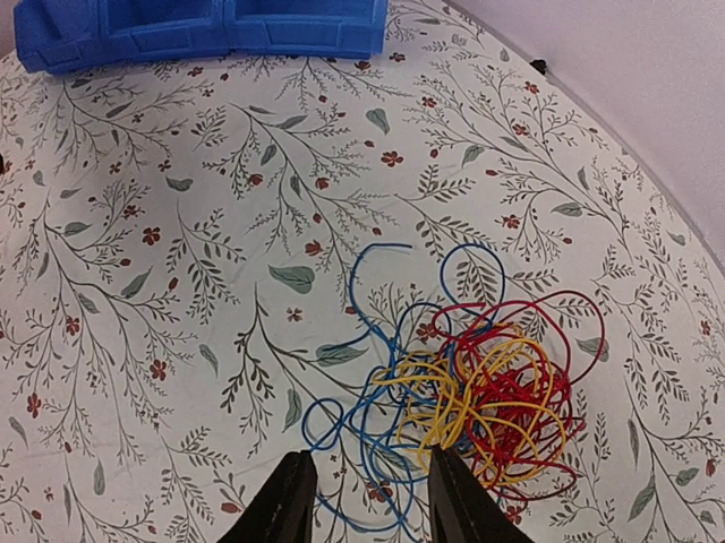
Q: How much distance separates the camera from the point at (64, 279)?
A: 24.9 centimetres.
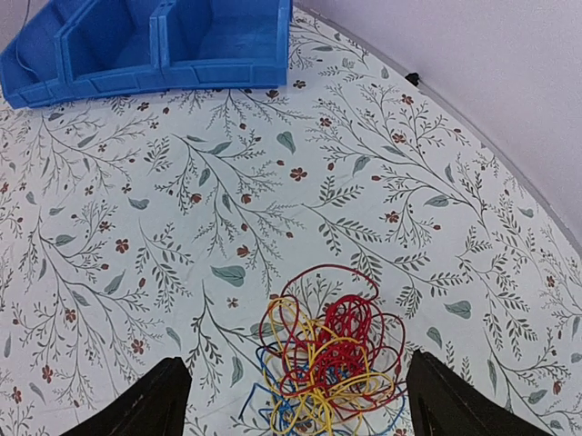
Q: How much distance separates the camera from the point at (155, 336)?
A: 25.2 centimetres.
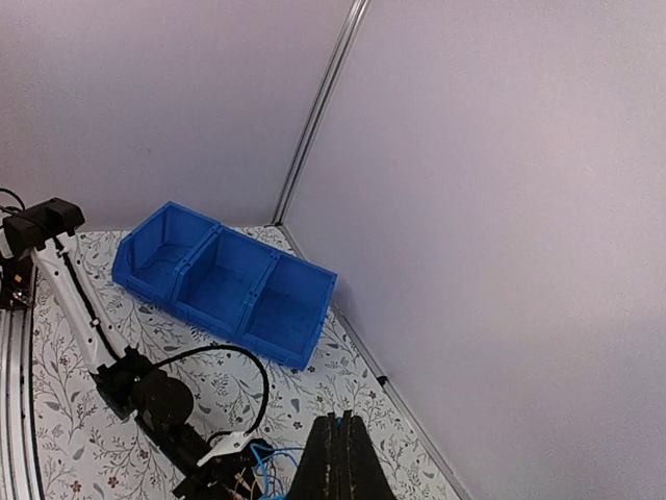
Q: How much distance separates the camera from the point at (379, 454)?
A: 61.2 centimetres.
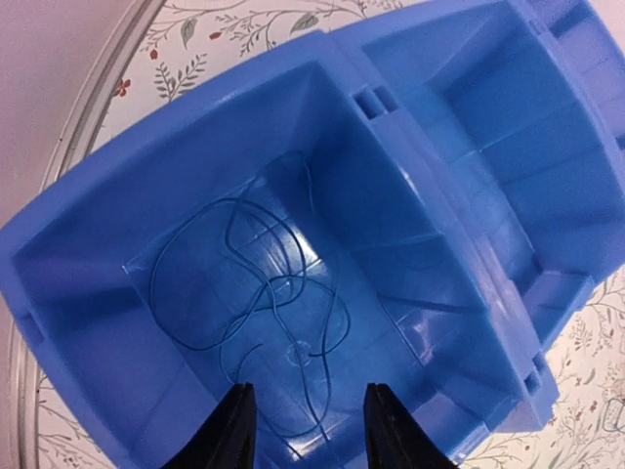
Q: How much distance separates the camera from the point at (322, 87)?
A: 11.8 centimetres.
